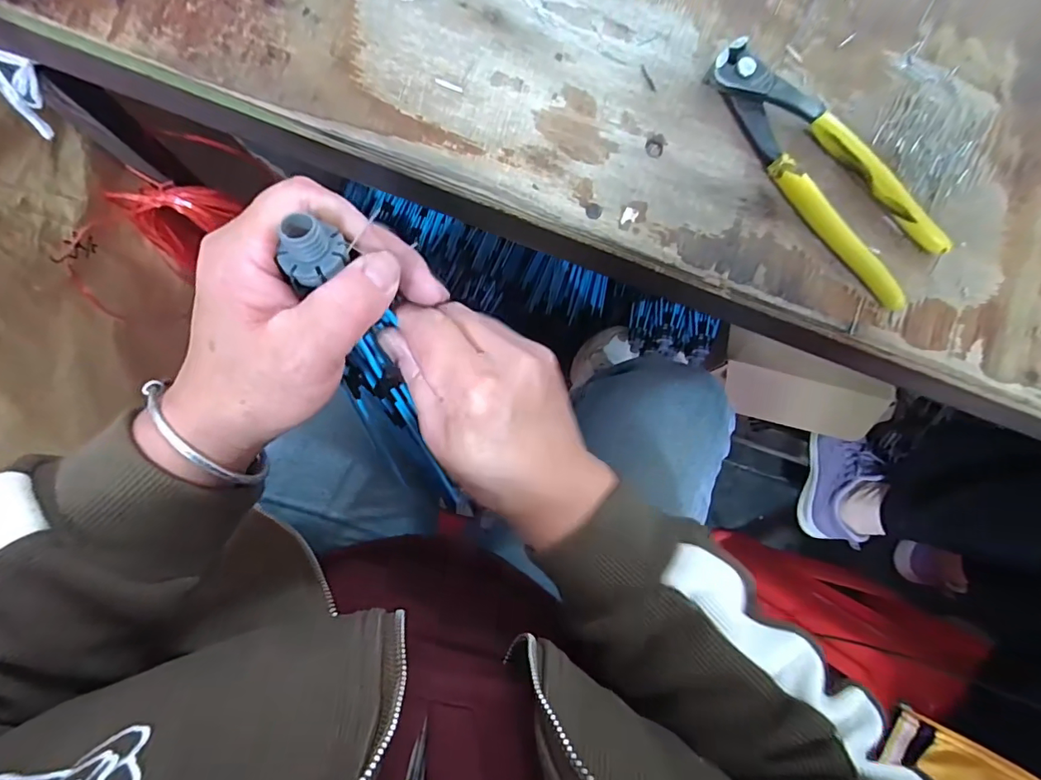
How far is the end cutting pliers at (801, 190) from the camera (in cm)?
28.1
